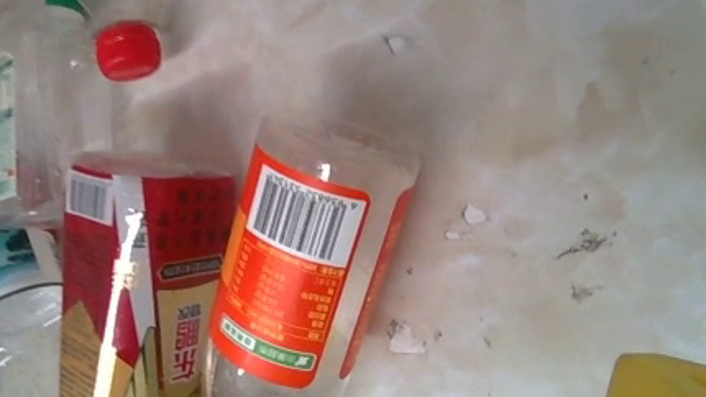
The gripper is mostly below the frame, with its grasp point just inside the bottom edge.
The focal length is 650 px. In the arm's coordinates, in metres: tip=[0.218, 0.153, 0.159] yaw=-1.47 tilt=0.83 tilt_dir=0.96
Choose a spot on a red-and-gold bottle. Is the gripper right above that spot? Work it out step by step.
Red-and-gold bottle: at (132, 317)
Going straight down, the gripper lands at: (583, 269)
Error right in the image ≈ -0.154 m
Error up in the image ≈ -0.027 m
Image right, in the arm's axes = (cos(yaw), sin(yaw)) = (cos(-1.47), sin(-1.47)) = (0.101, -0.995)
Image up, in the arm's axes = (-sin(yaw), cos(yaw)) = (0.995, 0.101)
Move = error right * image right + error up * image up = -0.154 * (0.101, -0.995) + (-0.027) * (0.995, 0.101) = (-0.042, 0.151) m
Goal = tip + move = (0.218, 0.153) + (-0.042, 0.151) = (0.176, 0.304) m
Distance to move = sqrt((-0.042)^2 + 0.151^2) = 0.157 m
Lined up (within 0.02 m)? 0.157 >= 0.02, so no
